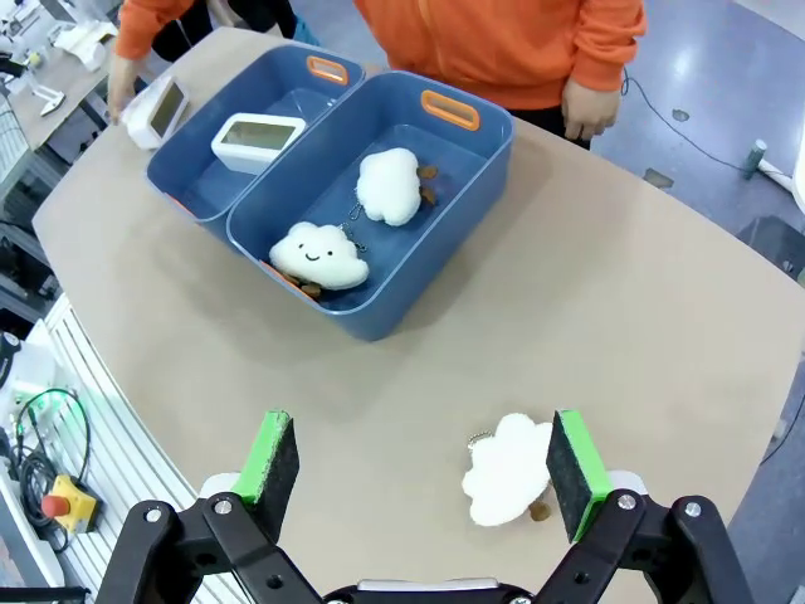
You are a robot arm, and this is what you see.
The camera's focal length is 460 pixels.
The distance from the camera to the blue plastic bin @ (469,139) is 508 mm.
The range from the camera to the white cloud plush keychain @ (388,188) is 472 mm.
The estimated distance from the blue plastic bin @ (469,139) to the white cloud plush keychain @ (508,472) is 369 mm.
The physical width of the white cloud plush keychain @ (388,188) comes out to 71 mm.
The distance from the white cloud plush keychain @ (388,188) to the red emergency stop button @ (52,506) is 694 mm.
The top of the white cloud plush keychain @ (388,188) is 58 mm above the work surface.
